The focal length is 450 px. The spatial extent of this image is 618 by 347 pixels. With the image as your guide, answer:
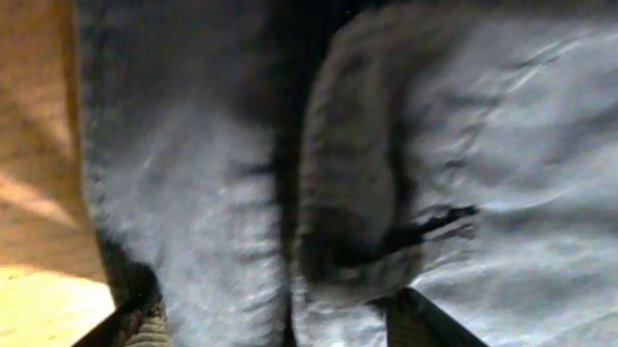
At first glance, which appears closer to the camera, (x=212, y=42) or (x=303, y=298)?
(x=212, y=42)

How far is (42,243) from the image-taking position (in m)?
0.082

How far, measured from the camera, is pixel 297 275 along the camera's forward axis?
100 millimetres

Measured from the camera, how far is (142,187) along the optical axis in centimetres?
7.9

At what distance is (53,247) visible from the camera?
0.083m

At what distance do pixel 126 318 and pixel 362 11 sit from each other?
0.211 feet

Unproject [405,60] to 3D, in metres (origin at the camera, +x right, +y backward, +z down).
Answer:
(0.017, -0.079, -0.020)

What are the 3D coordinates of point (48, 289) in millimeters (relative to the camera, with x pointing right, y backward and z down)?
(-53, -89, 23)

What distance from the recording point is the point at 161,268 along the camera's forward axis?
3.55 inches

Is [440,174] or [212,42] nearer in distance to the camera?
[212,42]

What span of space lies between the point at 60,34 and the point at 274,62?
32mm

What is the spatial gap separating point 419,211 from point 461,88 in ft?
0.093

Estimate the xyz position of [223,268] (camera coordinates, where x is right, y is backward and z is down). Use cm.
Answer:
(-1.8, -9.4, 2.0)

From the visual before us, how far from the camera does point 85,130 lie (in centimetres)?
7.0

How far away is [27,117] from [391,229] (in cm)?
7.3

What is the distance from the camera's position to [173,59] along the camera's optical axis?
68 mm

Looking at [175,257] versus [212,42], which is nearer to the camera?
[212,42]

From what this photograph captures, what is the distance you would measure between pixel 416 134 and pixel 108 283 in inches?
2.76

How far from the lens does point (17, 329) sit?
93 millimetres

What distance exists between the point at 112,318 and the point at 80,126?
33 mm

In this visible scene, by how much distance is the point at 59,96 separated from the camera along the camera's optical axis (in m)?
0.067
